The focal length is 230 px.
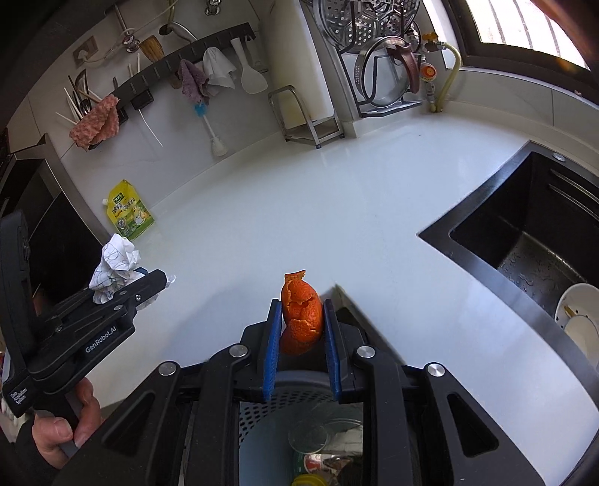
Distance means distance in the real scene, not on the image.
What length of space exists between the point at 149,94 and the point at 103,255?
1.923 ft

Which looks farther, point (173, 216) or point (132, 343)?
point (173, 216)

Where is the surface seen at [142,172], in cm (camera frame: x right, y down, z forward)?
(-47.9, -24.9, 54.2)

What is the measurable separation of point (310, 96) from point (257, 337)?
18.67 inches

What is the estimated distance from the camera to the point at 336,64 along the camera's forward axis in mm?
369

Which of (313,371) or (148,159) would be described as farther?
(148,159)

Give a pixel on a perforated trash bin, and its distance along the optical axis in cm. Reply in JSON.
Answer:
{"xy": [262, 408], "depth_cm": 26.0}

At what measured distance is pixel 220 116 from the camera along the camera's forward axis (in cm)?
55.6

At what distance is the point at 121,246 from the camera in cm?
14.2

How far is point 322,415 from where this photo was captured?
298mm

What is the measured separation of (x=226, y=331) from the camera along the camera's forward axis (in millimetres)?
210

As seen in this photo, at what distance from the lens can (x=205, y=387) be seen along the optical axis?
0.056m

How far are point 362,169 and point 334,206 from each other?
106 mm

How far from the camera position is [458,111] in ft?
1.401

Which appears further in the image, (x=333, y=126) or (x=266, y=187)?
(x=333, y=126)

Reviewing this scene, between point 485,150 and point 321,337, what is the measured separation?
425mm

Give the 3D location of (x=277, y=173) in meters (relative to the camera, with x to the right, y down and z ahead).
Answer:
(-0.051, -0.175, 0.469)

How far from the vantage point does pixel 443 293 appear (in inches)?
6.16
